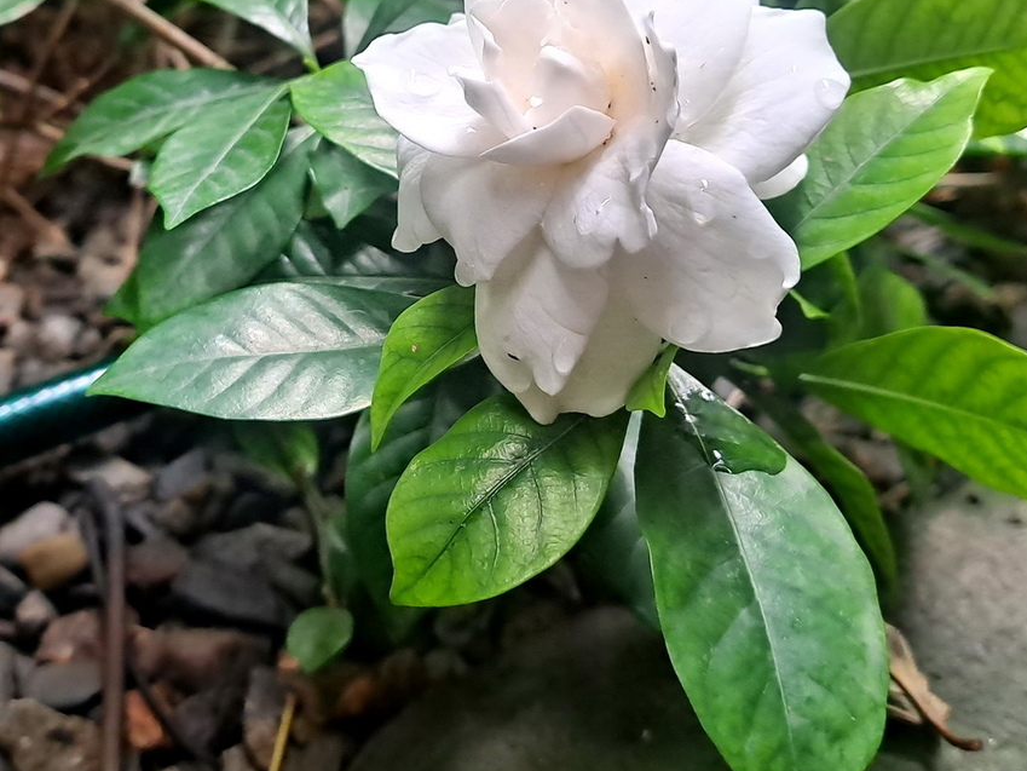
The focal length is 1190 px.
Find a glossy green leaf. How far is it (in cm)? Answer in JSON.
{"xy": [762, 609], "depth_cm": 20.2}
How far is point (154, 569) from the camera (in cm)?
31.4
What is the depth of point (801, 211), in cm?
23.2
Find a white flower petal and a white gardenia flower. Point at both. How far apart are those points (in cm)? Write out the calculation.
White flower petal: pixel (708, 257), depth ≈ 19.6 cm
White gardenia flower: pixel (605, 153), depth ≈ 19.4 cm
Offset in the image plane ≈ 2.4 cm
Depth offset = 19.6 − 19.4 = 0.2 cm
Straight-line distance = √(offset in the image plane² + depth offset²) = √(2.4² + 0.2²) = 2.4 cm
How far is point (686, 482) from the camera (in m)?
0.22
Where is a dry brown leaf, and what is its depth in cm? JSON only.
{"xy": [918, 694], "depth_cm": 25.4}
